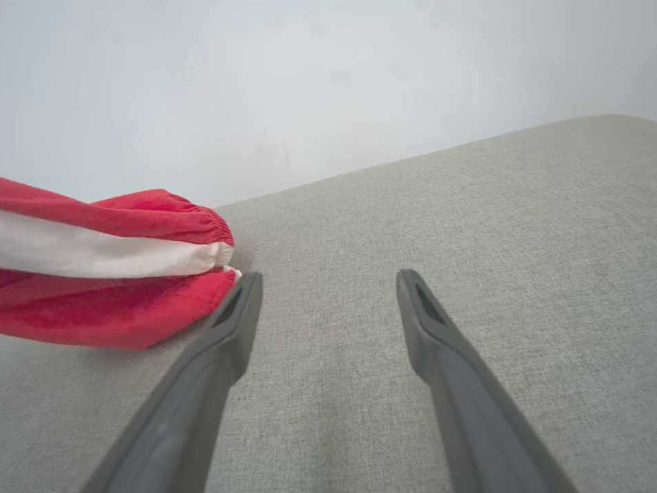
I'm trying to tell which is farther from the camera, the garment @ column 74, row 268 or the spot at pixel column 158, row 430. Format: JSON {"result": "garment @ column 74, row 268"}
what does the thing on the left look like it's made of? soft fabric
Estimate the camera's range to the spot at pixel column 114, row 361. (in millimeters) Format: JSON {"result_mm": 243}
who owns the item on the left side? i can't tell who it belongs to just from the photo.
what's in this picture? a red and white piece of fabric lies on a grey textured surface at the left, with two dark gripper fingers in the foreground and a pale wall behind.
